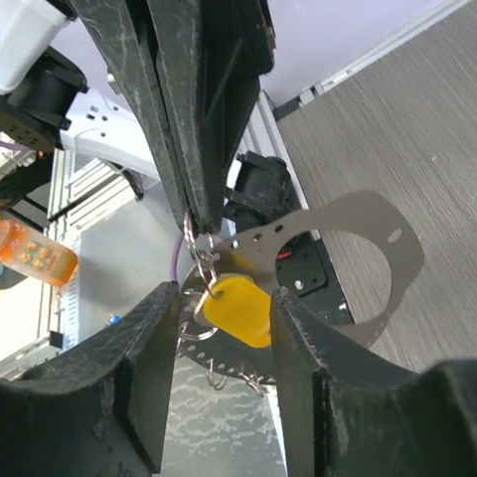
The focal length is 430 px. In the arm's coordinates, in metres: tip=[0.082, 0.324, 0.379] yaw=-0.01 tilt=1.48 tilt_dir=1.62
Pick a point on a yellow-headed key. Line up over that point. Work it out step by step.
Yellow-headed key: pixel (238, 311)
Going straight down, the gripper lands at: (230, 301)
Gap right in the image ≈ -0.001 m
Gap up in the image ≈ -0.001 m
Image right, in the arm's axes = (cos(yaw), sin(yaw)) = (cos(-0.01), sin(-0.01)) = (1.000, -0.010)
Image up, in the arm's axes = (-sin(yaw), cos(yaw)) = (0.010, 1.000)
Move = gap right * image right + gap up * image up = -0.001 * (1.000, -0.010) + (-0.001) * (0.010, 1.000) = (-0.001, -0.001) m
Target = tip + move = (0.082, 0.324) + (-0.001, -0.001) = (0.081, 0.323) m
Distance to move = sqrt((-0.001)^2 + (-0.001)^2) = 0.001 m
Lined up before moving (within 0.02 m)? 0.001 < 0.02, so yes
